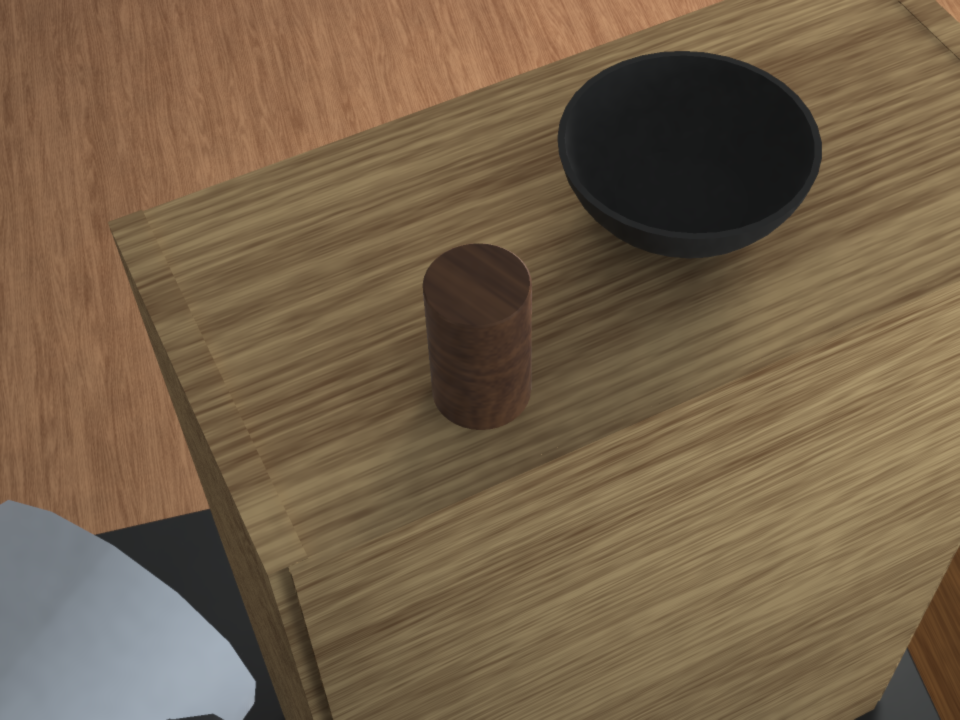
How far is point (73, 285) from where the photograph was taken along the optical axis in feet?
6.989

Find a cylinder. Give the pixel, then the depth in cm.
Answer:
(479, 334), 48.8 cm

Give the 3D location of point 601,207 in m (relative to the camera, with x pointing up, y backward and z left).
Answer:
(0.060, -0.551, -0.048)

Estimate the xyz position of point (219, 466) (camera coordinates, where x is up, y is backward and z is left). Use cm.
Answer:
(-4.0, -53.0, 9.8)

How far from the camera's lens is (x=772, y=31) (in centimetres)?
66.6

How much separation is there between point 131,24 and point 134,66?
111 millimetres

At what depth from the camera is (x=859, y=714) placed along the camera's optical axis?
1028 mm

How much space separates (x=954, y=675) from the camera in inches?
55.18

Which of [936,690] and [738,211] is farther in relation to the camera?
[936,690]

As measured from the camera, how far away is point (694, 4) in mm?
2474

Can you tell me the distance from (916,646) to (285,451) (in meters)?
1.120

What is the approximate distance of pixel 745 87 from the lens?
1.971 feet

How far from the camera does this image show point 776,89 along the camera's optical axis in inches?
23.24

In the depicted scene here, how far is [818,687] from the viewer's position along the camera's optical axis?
36.42 inches

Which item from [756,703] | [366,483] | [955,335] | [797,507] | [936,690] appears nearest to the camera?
[366,483]

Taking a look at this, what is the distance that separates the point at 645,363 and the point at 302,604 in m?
0.162

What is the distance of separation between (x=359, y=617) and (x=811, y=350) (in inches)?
8.17
